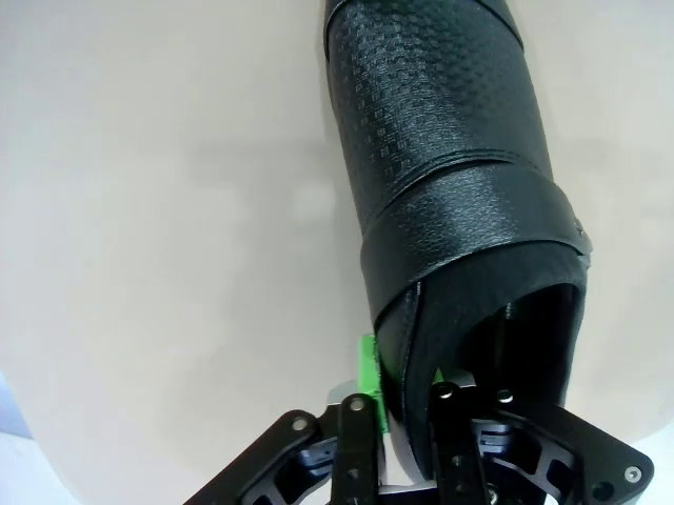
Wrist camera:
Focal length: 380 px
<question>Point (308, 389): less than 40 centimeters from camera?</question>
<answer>Yes</answer>
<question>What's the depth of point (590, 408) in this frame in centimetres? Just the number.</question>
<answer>23.1</answer>
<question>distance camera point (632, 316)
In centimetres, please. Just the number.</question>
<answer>21.0</answer>
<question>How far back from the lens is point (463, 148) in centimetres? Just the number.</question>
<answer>9.8</answer>
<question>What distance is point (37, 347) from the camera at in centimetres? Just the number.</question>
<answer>18.1</answer>
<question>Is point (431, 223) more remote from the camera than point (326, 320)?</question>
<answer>No</answer>
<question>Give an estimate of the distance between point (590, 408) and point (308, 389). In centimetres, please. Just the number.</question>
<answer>21.4</answer>
